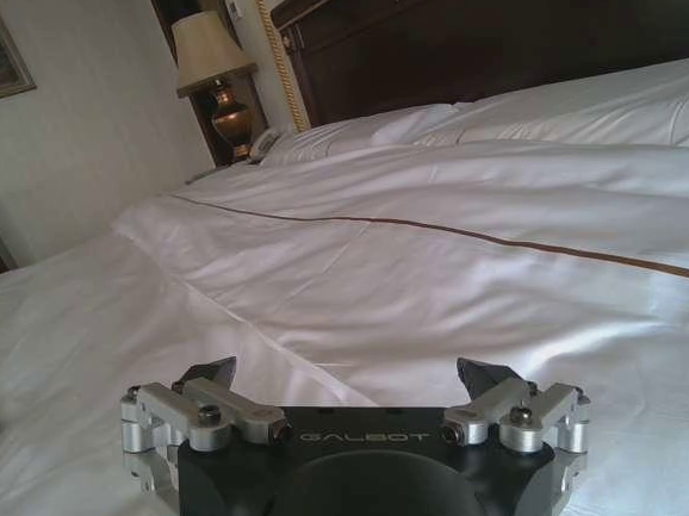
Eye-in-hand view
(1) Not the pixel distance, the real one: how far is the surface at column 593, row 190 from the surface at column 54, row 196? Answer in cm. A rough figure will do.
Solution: 350 centimeters.
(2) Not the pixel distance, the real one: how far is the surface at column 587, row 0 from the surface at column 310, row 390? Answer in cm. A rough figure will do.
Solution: 109 centimeters.
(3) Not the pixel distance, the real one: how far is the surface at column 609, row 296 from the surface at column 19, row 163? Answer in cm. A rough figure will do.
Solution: 359 centimeters.
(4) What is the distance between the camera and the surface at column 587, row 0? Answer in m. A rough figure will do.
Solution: 1.03 meters.
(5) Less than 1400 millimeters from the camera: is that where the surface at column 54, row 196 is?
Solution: Nope.
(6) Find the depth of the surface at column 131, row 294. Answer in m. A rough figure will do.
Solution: 0.78 meters.
